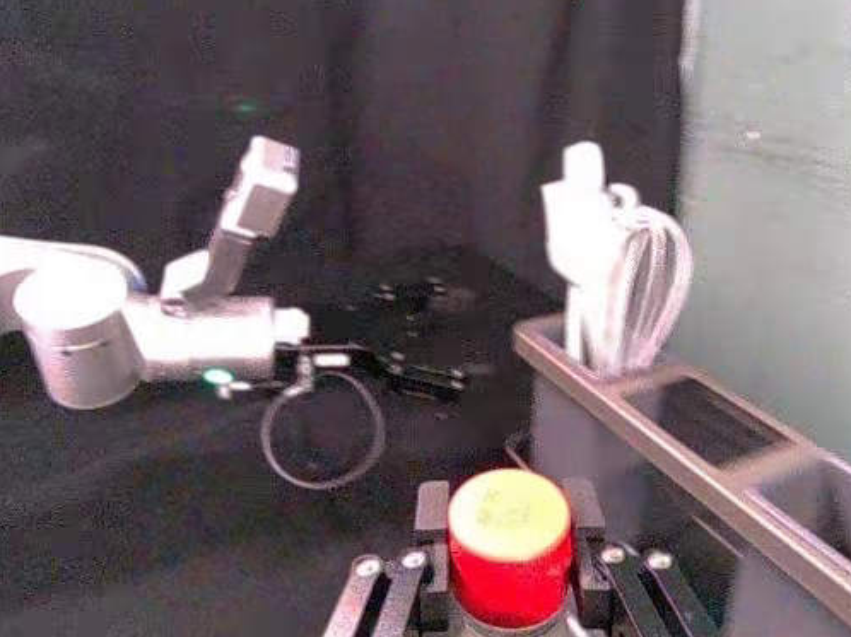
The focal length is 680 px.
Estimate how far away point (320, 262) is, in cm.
90.5
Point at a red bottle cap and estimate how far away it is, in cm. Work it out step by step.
Position in the image: (520, 564)
Endpoints: (506, 470), (514, 626)
Apparent size = sqrt((514 - 506)^2 + (626 - 470)^2) = 156 px
Real size: about 3.1 cm
Distance = focal length * real size / apparent size = 680 * 3.1 / 156 = 13.5 cm
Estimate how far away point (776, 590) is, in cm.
25.0
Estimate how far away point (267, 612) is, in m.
0.388
